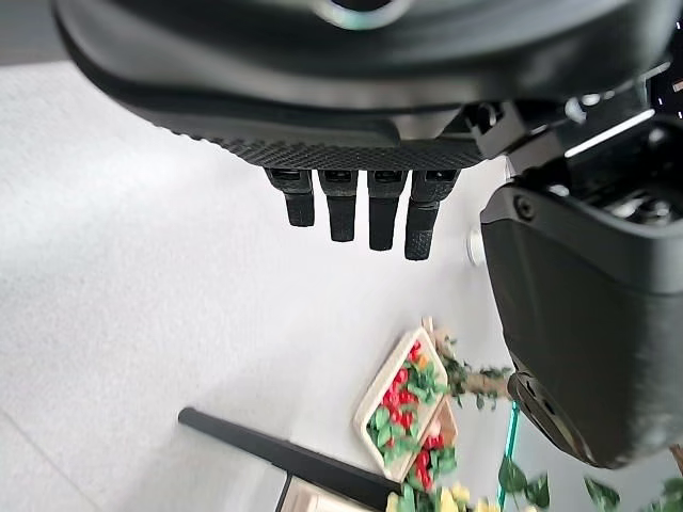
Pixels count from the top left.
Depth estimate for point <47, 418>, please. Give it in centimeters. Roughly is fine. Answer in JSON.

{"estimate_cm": 46}

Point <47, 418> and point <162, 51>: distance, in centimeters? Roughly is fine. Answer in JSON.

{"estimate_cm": 65}

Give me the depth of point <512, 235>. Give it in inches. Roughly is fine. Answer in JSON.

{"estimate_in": 3}

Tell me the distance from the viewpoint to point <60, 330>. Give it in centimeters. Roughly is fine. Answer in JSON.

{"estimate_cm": 49}

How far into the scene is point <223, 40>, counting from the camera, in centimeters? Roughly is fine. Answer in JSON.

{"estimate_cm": 5}

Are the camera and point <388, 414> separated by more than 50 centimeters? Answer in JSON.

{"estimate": true}

